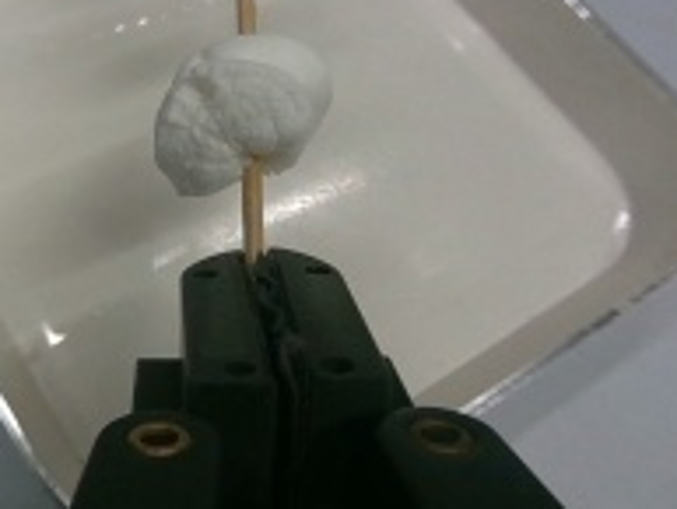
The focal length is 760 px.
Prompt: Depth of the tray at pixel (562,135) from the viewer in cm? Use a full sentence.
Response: Relative to the camera, the tray at pixel (562,135) sits at a depth of 18.9 cm.

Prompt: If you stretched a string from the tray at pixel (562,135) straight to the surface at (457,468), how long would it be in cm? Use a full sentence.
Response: The segment joining the tray at pixel (562,135) and the surface at (457,468) has a length of 13.3 cm.

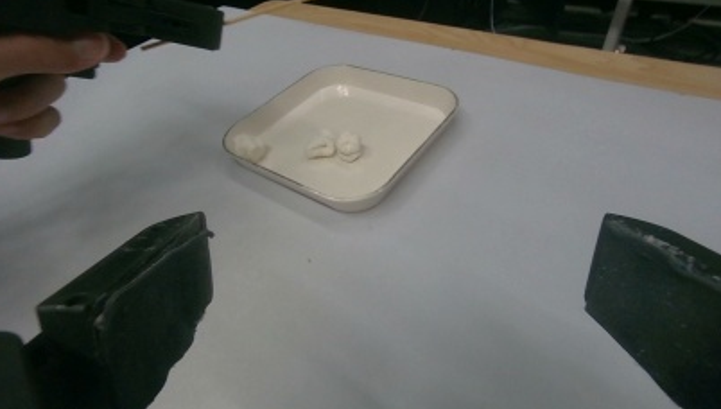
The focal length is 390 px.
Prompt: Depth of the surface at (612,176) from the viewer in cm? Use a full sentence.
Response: Relative to the camera, the surface at (612,176) sits at a depth of 25.4 cm.

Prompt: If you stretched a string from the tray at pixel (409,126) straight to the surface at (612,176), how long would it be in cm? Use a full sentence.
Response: The segment joining the tray at pixel (409,126) and the surface at (612,176) has a length of 14.7 cm.

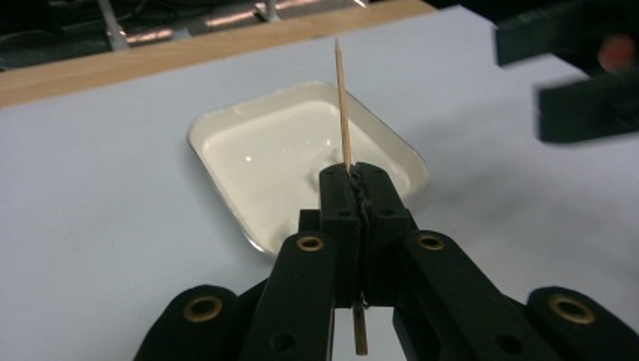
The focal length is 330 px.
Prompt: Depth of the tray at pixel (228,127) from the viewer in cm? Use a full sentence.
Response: Relative to the camera, the tray at pixel (228,127) sits at a depth of 28.3 cm.

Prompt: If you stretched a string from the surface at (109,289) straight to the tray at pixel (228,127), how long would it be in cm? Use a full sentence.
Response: The segment joining the surface at (109,289) and the tray at pixel (228,127) has a length of 15.1 cm.

